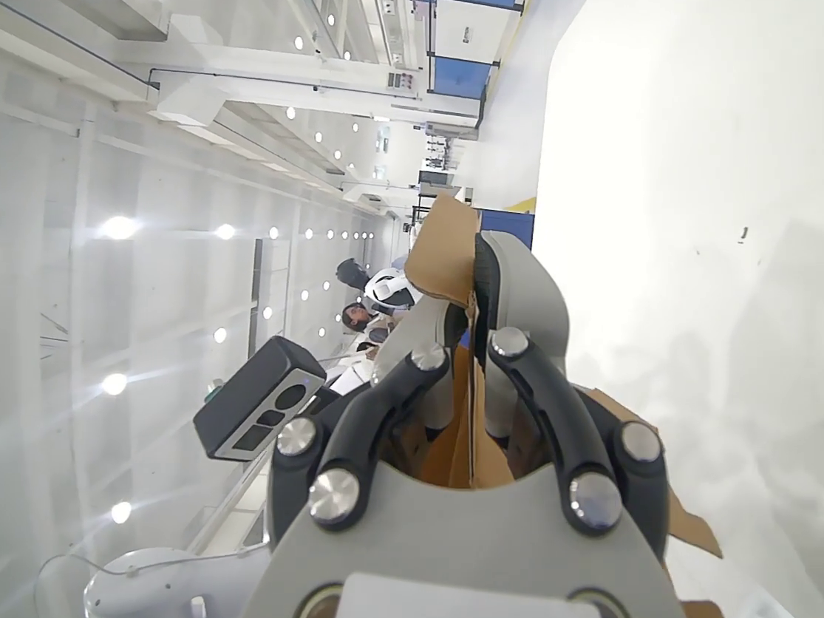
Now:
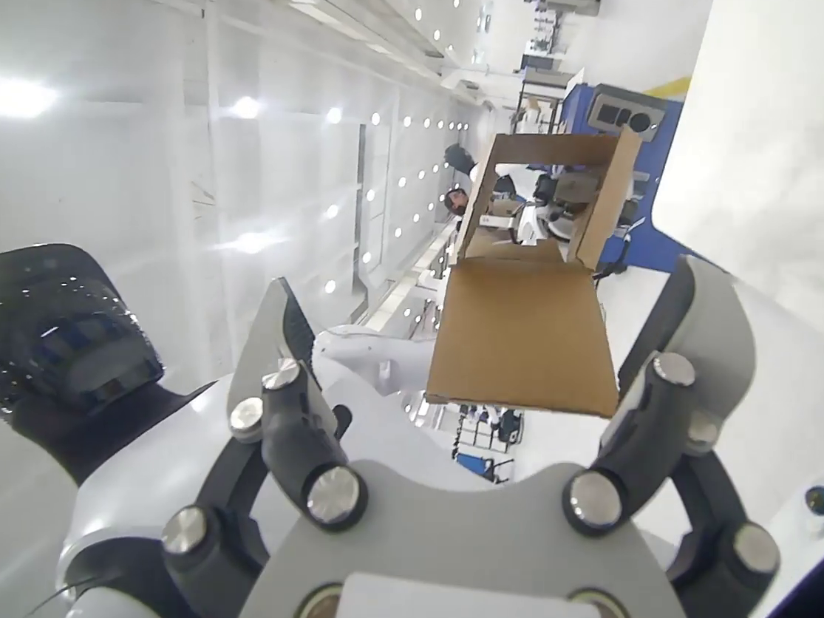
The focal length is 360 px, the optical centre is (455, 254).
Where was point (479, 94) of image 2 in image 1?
[382, 206]
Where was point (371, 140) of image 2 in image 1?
[268, 254]
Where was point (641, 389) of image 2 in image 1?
on the gripper
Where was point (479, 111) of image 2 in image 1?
[383, 221]
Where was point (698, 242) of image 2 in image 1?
hidden
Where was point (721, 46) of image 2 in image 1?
[554, 179]
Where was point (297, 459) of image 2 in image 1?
on the gripper
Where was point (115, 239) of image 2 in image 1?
out of view
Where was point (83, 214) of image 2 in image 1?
out of view
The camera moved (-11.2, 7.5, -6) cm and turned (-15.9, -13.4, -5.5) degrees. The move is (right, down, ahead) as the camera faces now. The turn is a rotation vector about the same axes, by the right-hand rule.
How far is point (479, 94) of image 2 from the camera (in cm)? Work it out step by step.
Same point in image 1: (382, 206)
Lens distortion: small
Without the rotation = (382, 206) rotated by (15.9, 13.4, 5.5) degrees = (475, 96)
Parallax in x = 475 - 479 = -4 px, too small to triangulate
Estimated depth: about 689.2 cm
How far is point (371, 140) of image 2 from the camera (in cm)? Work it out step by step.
Same point in image 1: (268, 254)
Lens distortion: small
Without the rotation = (268, 254) rotated by (15.9, 13.4, 5.5) degrees = (365, 142)
Parallax in x = 365 - 371 = -6 px, too small to triangulate
Estimated depth: about 594.2 cm
